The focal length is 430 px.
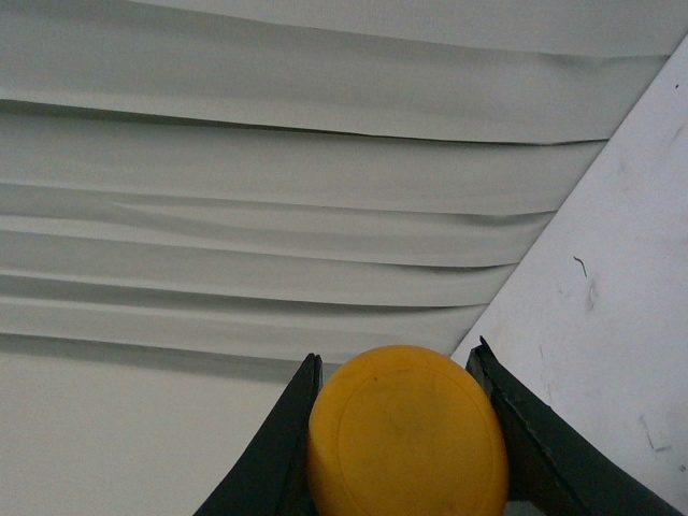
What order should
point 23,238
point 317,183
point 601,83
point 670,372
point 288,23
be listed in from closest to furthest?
point 288,23, point 670,372, point 601,83, point 317,183, point 23,238

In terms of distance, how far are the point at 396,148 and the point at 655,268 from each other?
241mm

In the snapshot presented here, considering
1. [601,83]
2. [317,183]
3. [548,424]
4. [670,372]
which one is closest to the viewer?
[548,424]

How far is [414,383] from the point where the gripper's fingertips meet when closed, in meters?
0.022

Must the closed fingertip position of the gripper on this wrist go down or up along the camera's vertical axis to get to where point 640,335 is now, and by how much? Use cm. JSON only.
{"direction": "down", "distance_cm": 3.8}

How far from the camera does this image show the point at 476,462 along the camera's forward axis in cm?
7.3

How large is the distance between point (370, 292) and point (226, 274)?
20.9cm

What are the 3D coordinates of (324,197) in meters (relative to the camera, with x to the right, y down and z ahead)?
(-0.022, -0.069, 0.450)

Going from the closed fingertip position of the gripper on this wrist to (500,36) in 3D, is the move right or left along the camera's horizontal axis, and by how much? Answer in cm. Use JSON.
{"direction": "right", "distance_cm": 10.3}

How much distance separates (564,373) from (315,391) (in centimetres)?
46.5

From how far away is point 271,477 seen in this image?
6.2 centimetres

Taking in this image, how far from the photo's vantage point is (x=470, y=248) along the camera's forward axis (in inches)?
21.96

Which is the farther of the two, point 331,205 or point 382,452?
point 331,205

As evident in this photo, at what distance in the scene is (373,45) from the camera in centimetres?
32.1

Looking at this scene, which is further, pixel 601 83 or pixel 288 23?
pixel 601 83

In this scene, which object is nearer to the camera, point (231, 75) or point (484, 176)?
point (231, 75)

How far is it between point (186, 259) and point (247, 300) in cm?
13.1

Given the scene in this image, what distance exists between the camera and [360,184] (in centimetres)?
43.7

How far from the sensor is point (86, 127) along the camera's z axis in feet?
1.241

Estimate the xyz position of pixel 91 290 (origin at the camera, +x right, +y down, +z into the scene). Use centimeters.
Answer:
(-37.1, 4.1, 62.3)

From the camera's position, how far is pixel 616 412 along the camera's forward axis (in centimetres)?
37.5

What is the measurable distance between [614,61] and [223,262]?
0.463 m

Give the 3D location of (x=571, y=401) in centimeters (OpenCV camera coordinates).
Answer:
(23.8, 14.6, 44.7)

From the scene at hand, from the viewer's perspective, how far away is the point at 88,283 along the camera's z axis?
60.4 cm

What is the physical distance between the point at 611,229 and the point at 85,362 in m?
0.911

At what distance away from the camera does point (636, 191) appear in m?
0.373

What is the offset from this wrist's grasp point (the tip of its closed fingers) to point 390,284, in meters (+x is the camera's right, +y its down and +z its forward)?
(0.058, 0.008, 0.520)
